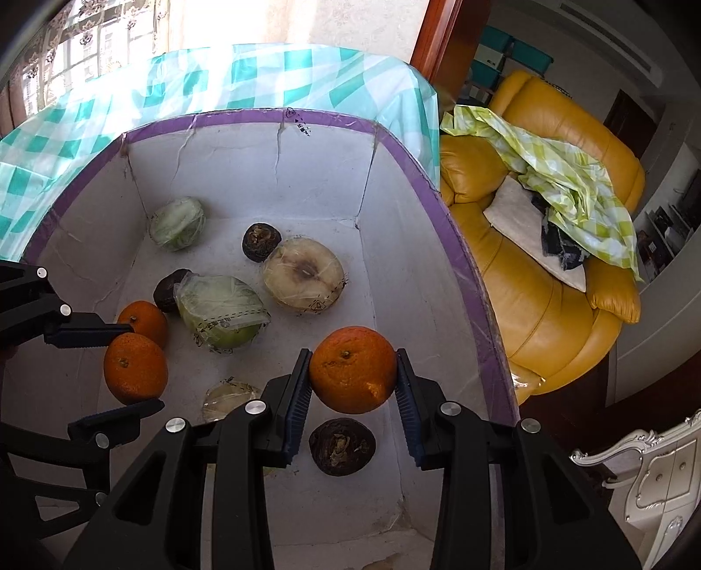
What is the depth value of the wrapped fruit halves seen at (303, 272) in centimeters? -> 19.7
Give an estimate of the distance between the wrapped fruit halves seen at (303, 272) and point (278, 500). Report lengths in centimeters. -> 16.4
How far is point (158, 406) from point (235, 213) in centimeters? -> 20.5
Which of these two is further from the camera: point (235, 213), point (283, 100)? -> point (283, 100)
